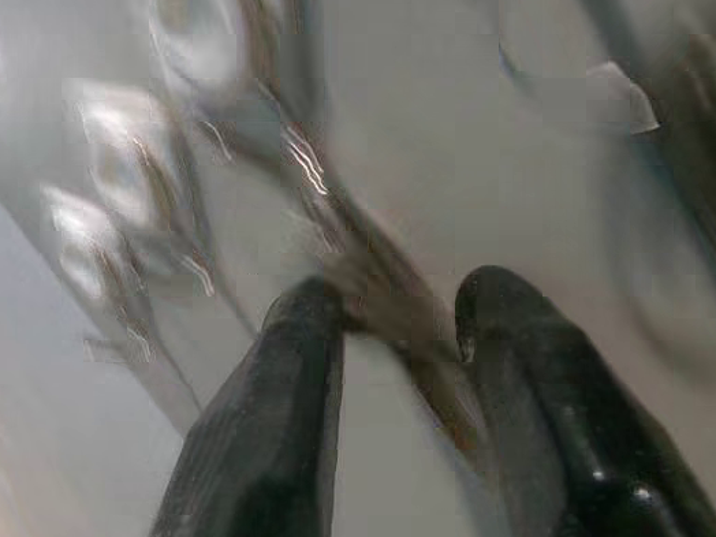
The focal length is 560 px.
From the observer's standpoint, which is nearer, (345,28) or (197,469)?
(197,469)

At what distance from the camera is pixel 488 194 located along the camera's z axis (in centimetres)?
9.8

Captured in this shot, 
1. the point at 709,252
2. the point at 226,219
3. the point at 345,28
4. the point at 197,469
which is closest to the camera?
the point at 197,469

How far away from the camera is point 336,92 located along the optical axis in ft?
0.35

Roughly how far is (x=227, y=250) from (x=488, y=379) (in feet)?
0.31

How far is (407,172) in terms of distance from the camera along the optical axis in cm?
10.6

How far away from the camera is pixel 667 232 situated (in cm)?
8.2

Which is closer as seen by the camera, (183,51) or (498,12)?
(498,12)

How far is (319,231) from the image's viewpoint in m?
0.13

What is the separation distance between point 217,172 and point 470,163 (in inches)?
2.71

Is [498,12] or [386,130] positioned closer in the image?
[498,12]

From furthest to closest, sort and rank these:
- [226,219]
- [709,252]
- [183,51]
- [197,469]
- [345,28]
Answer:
[226,219] → [183,51] → [345,28] → [709,252] → [197,469]

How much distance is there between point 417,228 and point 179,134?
0.07 m

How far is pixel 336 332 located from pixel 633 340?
0.05 meters

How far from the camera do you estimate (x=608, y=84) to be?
3.06 inches

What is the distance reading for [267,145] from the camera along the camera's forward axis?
4.81 inches

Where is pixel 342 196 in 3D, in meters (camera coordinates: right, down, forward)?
(-0.004, -0.016, 0.121)

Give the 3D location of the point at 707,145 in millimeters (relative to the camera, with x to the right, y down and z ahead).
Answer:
(47, -16, 73)

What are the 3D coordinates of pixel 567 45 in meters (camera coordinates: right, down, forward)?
(0.030, -0.032, 0.079)

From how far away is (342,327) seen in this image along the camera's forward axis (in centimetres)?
9.5

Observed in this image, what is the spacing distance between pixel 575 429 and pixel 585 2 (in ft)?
0.18

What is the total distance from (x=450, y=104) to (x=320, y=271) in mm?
56

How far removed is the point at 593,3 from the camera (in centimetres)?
7.4
